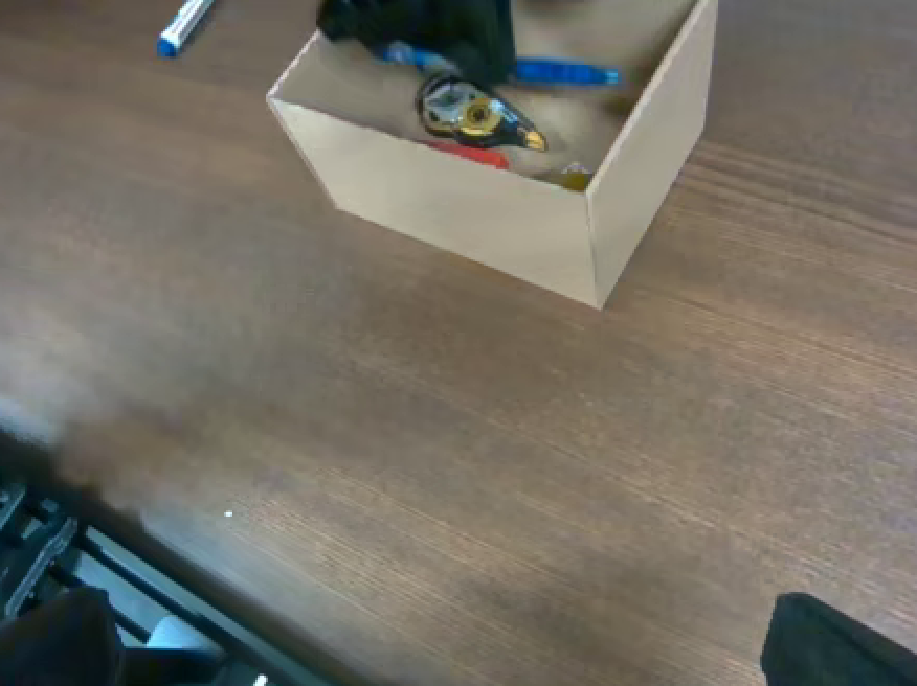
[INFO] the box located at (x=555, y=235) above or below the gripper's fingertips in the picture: above
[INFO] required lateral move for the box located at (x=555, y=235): right
